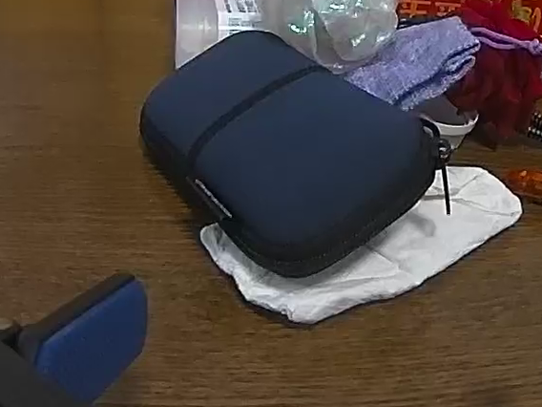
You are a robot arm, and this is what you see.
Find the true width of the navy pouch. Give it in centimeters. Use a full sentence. A grasp on the navy pouch requires a jaw opening of about 6.4 cm.
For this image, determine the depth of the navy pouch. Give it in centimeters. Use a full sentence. The camera is separated from the navy pouch by 21.2 cm.
